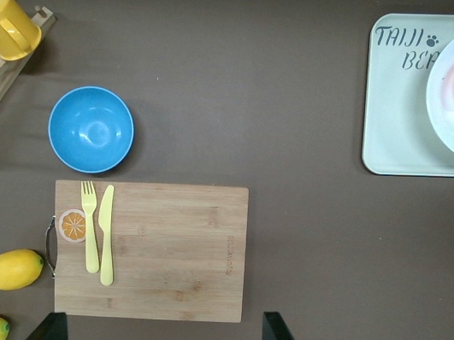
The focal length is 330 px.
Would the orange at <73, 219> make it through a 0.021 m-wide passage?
No.
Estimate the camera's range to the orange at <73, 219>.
Close to 56.4 cm.
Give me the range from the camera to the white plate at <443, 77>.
Maybe 55.8 cm.
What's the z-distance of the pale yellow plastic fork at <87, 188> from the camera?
55.9 cm, roughly.
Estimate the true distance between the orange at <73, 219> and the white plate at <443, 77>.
I get 67.4 cm.
